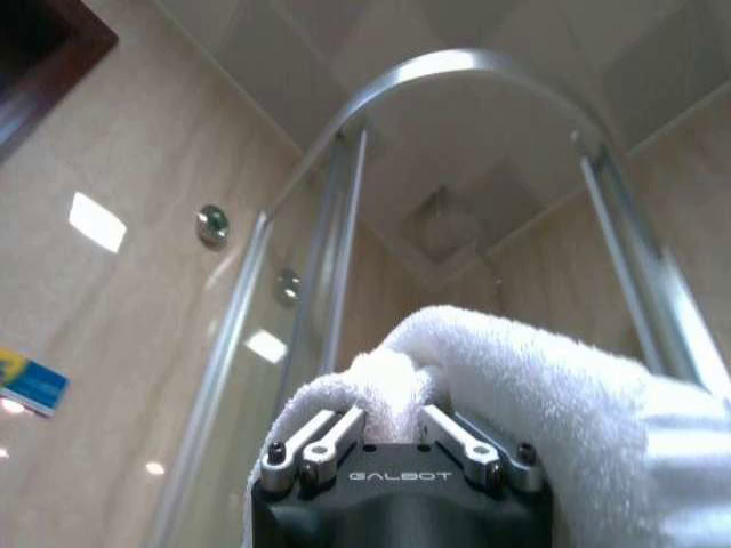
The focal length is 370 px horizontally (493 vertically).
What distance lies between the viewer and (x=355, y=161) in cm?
86.4

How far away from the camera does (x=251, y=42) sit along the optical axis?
1239 mm

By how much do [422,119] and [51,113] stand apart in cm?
103.7

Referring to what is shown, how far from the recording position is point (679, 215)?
3.574 feet

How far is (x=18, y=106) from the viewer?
0.838 metres

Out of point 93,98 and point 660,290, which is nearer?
point 660,290

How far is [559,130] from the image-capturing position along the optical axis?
125.6cm

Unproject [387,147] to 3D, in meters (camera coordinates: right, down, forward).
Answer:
(0.069, -0.362, 1.365)

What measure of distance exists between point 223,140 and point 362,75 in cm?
49.4

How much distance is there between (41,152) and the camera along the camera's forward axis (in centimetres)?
84.2

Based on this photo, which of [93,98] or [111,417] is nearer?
[111,417]

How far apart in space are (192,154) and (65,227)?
0.387 m

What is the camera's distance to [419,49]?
1.195m

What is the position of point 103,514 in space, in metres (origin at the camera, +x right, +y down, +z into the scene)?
(-0.498, 0.333, 0.686)

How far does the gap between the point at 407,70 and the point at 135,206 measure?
28.76 inches

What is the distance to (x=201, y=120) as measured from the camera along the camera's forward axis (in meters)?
1.189

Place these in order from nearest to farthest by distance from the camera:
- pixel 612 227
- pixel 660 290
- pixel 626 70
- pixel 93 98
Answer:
pixel 660 290
pixel 612 227
pixel 93 98
pixel 626 70
